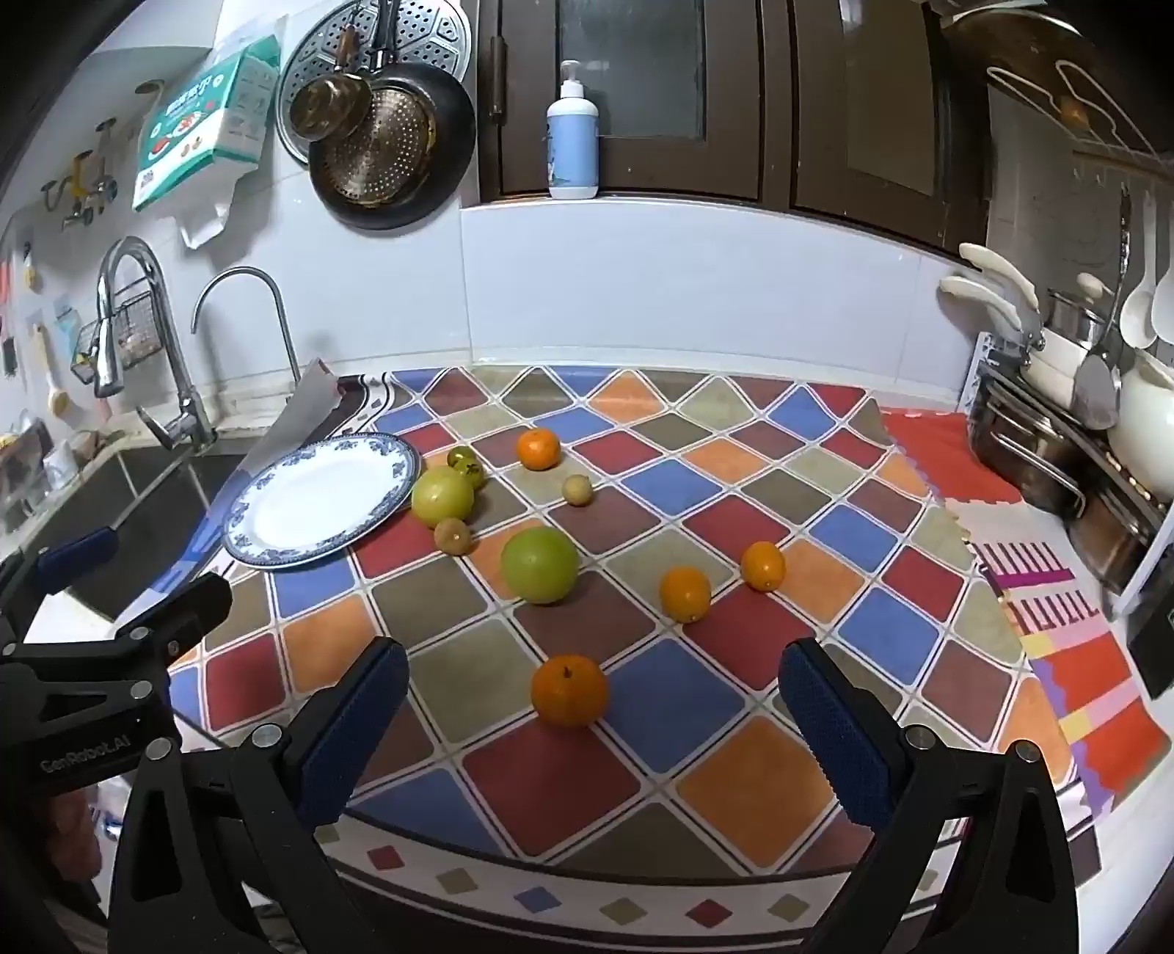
**Question:** Horizontal direction for moving the big green fruit at (540, 561) to the plate at (336, 488)? (left/right)
**Answer:** Left.

**Question:** Does the big green fruit at (540, 561) come in wider than 7 centimetres? Yes or no?
**Answer:** No.

**Question:** Thinking about the plate at (336, 488), would the big green fruit at (540, 561) need to go farther away from the camera or closer to the camera to end up in the same spot?
**Answer:** Farther.

